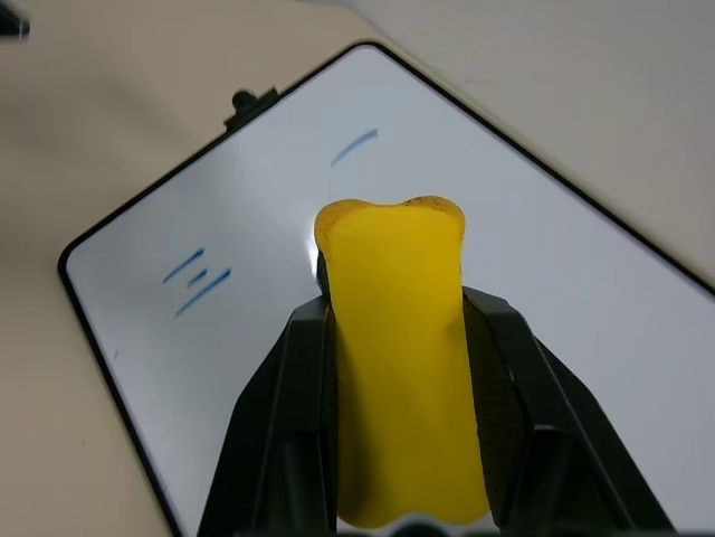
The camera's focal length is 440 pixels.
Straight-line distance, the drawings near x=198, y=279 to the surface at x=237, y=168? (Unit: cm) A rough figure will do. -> They're about 6 cm apart.
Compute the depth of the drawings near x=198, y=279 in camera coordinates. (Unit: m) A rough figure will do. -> The drawings near x=198, y=279 sits about 0.19 m away.
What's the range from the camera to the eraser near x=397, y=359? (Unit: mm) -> Looks like 88 mm.
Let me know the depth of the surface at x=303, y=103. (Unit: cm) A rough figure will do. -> Maybe 22 cm.
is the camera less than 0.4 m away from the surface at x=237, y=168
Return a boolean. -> true
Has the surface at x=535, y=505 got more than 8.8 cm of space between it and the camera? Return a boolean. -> false
